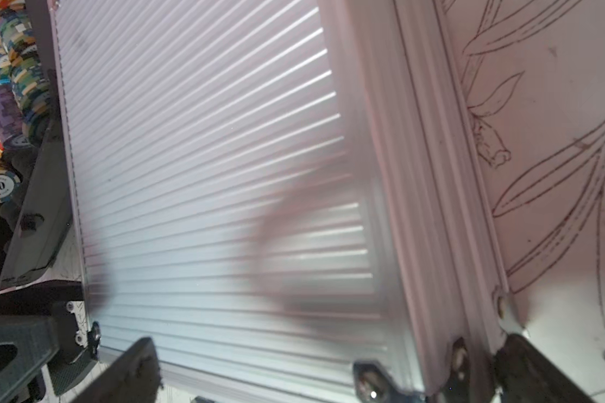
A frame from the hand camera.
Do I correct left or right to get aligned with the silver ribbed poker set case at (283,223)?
left
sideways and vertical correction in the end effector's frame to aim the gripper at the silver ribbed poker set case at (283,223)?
14 mm left, 22 mm up
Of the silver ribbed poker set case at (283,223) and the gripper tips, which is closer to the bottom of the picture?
the gripper tips
